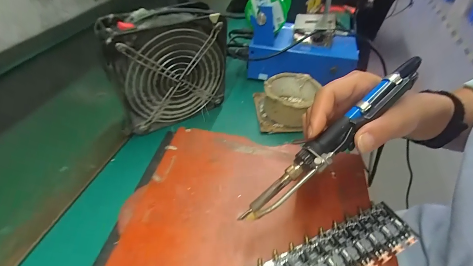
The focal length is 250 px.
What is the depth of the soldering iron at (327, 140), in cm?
21.5
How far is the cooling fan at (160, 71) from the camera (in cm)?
34.8
